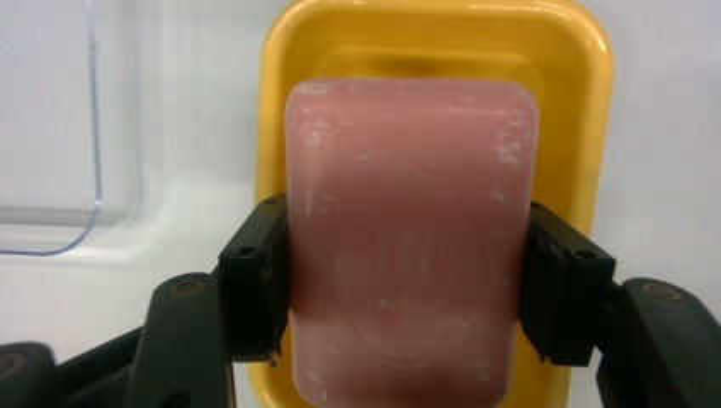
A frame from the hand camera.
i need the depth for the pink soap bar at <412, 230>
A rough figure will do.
Looks like 7 cm.

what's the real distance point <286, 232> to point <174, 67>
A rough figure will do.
About 10 cm.

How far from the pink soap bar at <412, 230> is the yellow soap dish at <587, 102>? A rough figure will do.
It's about 6 cm.

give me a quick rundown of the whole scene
A dark two-fingered gripper is holding a worn pink bar with rounded corners over a yellow tray. The tray is on a white surface, and part of a clear plastic container shows at the left.

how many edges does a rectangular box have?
12 edges

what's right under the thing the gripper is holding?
a yellow tray

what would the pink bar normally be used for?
It looks like a bar of soap, so it's for washing hands or the body.

